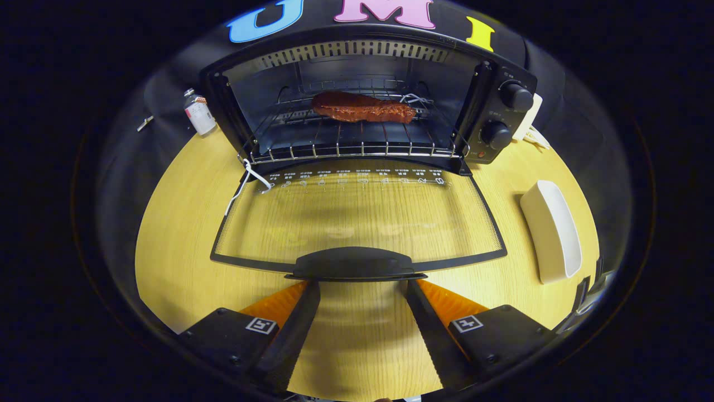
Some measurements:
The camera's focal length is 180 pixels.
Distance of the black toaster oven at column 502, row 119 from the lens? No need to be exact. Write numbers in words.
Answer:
one hundred twenty-eight millimetres
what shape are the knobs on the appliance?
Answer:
the knobs are round.
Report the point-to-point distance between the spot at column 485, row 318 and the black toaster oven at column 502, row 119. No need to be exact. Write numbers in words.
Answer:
two hundred six millimetres
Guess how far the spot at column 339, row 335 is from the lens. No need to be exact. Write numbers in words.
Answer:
one hundred twenty-four millimetres
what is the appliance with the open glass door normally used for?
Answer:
it's a toaster oven, used for toasting, baking or heating food.
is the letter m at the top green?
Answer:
no, the m is pink.
